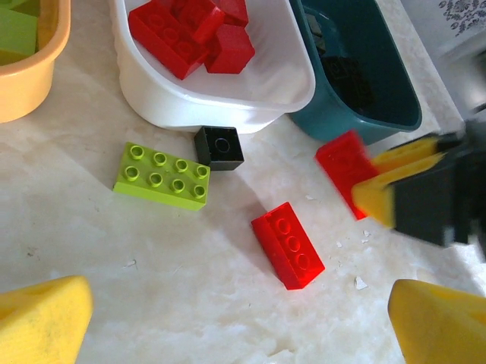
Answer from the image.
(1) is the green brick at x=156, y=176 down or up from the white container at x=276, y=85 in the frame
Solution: down
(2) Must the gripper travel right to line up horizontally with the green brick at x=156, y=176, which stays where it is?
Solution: No
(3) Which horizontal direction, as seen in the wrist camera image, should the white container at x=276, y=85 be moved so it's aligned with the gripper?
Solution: left
